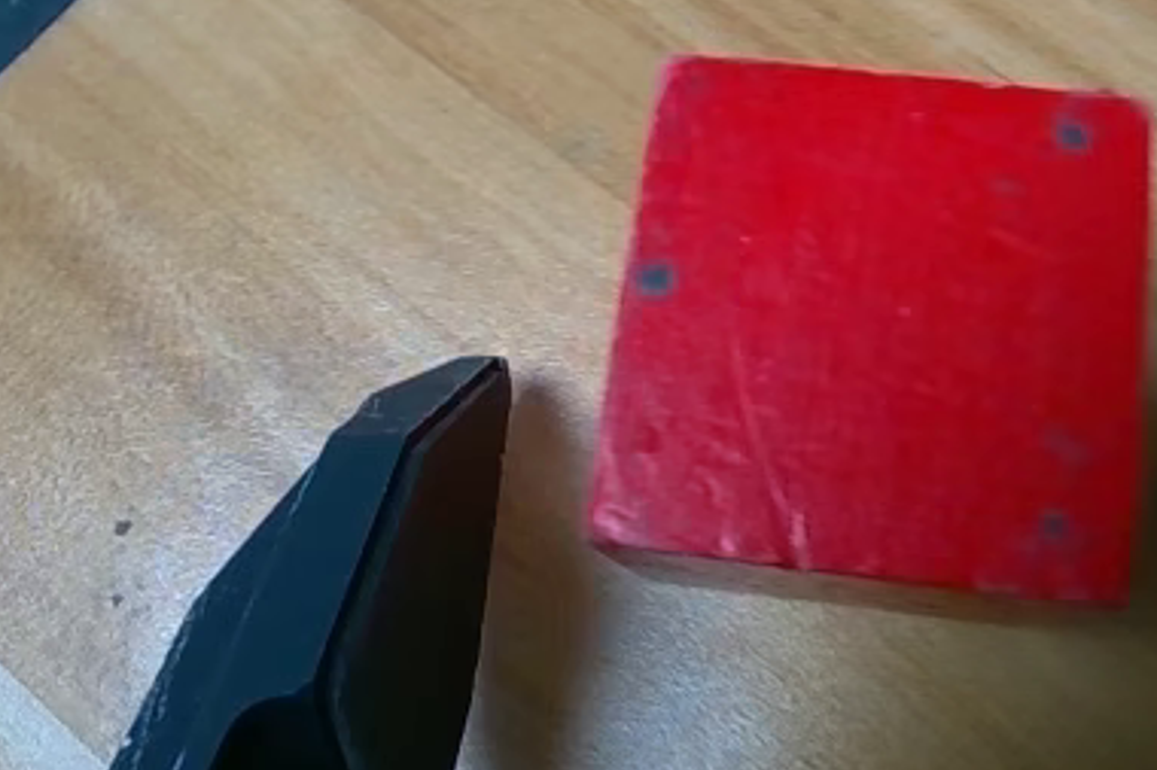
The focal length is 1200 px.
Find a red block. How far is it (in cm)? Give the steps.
Location: (878, 324)
Endpoints: (620, 292), (1146, 355)
Size in the image = √((1146 − 620)² + (355 − 292)²) = 530 px
Physical size ≈ 4.5 cm
Distance = focal length × physical size / size in the image = 1200 × 4.5 / 530 = 10.2 cm
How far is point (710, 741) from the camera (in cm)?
12.6
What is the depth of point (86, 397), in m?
0.143
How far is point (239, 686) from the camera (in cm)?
8.0
